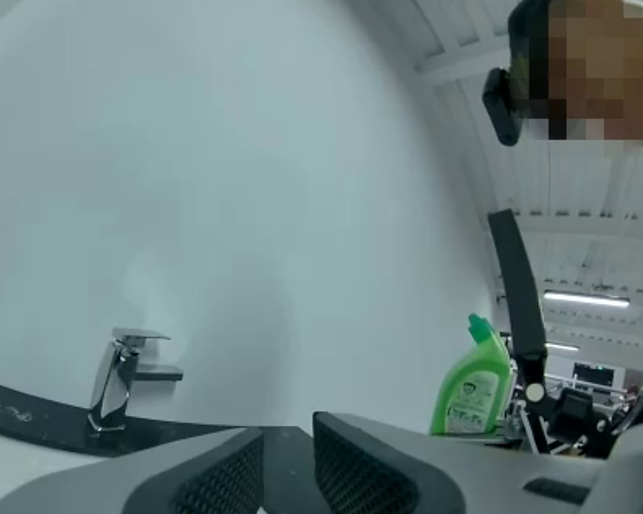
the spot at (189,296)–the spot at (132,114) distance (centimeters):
35.7
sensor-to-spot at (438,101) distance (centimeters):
150.4
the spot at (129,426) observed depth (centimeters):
27.8
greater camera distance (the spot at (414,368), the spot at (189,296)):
spot at (414,368)
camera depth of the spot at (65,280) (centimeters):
26.6
